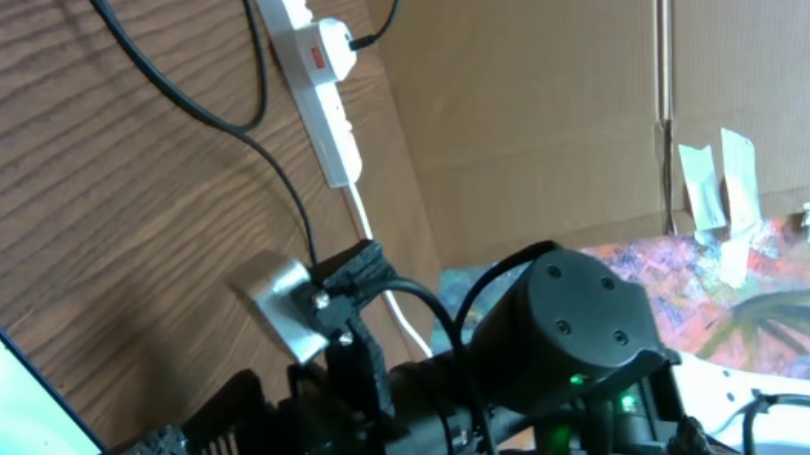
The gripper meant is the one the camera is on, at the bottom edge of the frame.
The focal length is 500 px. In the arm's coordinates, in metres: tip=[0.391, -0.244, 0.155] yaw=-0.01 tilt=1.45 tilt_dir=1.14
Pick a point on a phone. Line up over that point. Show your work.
Phone: pixel (19, 437)
Going straight down, the gripper lands: left of the image
Gap right in the image ≈ 0.036 m
Gap up in the image ≈ 0.031 m
Image right, in the arm's axes = (cos(yaw), sin(yaw)) = (cos(-0.01), sin(-0.01)) = (1.000, -0.010)
Image up, in the arm's axes = (-sin(yaw), cos(yaw)) = (0.010, 1.000)
Move = gap right × image right + gap up × image up = 0.036 × (1.000, -0.010) + 0.031 × (0.010, 1.000) = (0.036, 0.031) m
New position = tip + move = (0.391, -0.244) + (0.036, 0.031) = (0.427, -0.213) m
Distance to move = √(0.036² + 0.031²) = 0.048 m
Lined up already (within 0.02 m)? 0.048 ≥ 0.02, so no
